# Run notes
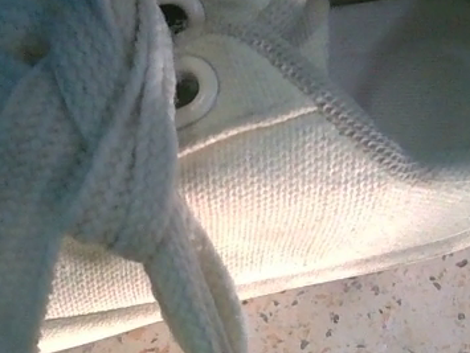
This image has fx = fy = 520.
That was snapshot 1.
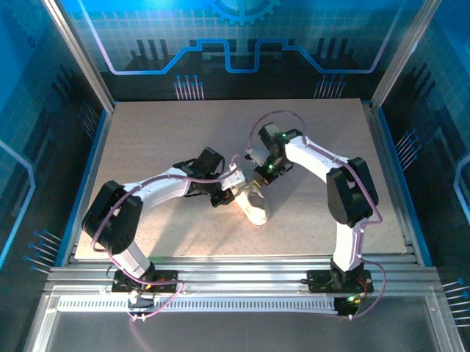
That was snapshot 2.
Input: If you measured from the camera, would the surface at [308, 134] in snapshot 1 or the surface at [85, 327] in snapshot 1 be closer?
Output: The surface at [308, 134] in snapshot 1.
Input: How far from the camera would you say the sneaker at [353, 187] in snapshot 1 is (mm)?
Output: 85 millimeters.
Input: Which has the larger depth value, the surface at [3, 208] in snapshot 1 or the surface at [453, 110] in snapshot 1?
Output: The surface at [453, 110] in snapshot 1.
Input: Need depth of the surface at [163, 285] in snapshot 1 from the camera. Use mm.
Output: 71 millimeters.
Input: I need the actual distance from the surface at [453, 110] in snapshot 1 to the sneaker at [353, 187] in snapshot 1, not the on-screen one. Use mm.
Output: 40 millimeters.
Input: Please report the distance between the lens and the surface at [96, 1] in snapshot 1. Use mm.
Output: 74 millimeters.
